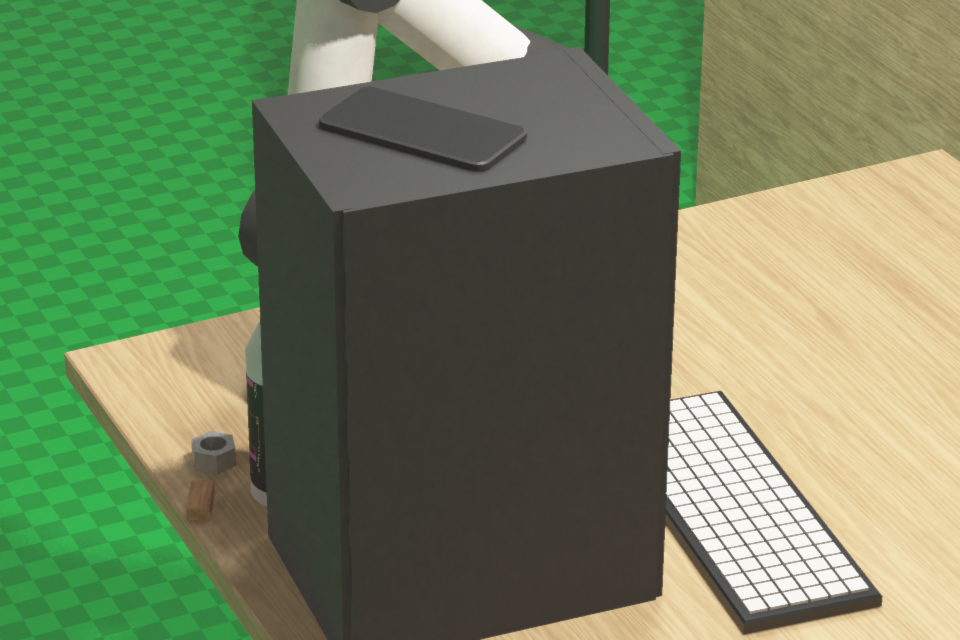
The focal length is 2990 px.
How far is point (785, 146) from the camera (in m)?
4.218
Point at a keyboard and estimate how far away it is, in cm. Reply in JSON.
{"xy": [753, 524], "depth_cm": 267.3}
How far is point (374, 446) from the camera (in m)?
2.408
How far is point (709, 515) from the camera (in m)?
2.680
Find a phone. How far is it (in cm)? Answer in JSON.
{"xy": [423, 128], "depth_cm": 239.9}
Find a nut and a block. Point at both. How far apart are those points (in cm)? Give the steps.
Nut: at (213, 452), depth ≈ 276.0 cm
Block: at (200, 500), depth ≈ 270.2 cm
Offset in the image plane ≈ 4.1 cm
Depth offset = 276.0 - 270.2 = 5.8 cm
Distance = √(offset in the image plane² + depth offset²) = √(4.1² + 5.8²) = 7.1 cm
